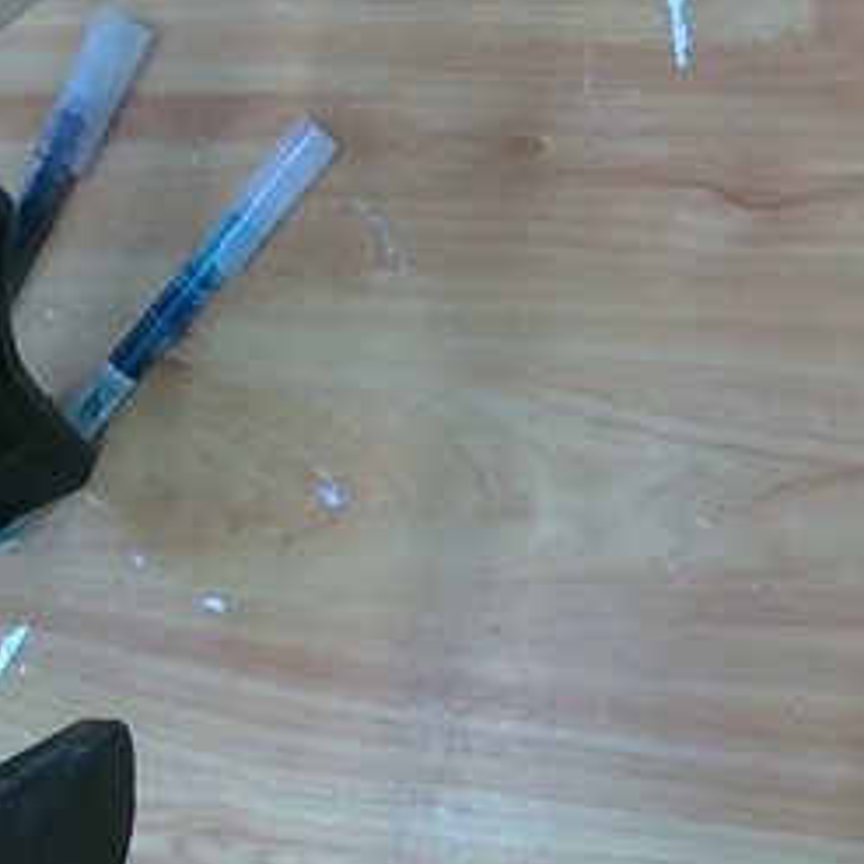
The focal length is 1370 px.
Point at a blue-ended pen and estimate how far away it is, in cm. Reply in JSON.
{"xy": [295, 162], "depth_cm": 35.4}
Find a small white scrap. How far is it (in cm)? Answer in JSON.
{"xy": [8, 652], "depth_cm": 37.1}
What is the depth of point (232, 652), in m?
0.35
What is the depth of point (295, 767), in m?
0.34
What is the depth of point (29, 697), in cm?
36.8
